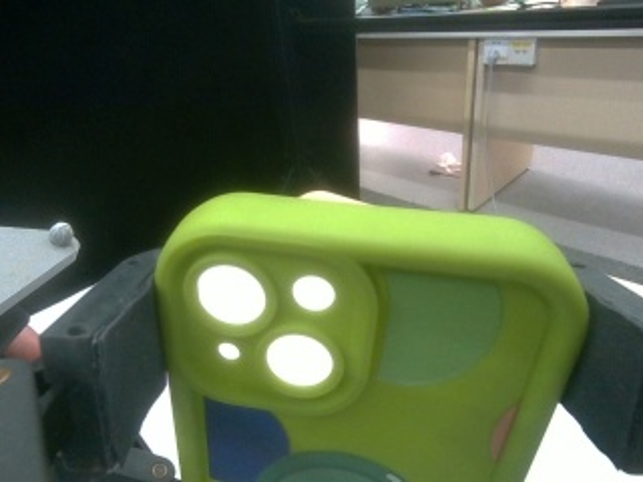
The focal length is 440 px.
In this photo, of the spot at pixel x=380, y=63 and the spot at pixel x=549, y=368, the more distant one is the spot at pixel x=380, y=63.
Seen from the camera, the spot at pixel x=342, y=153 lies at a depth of 1.52 meters.
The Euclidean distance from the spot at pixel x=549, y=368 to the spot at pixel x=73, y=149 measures 1.19 meters.
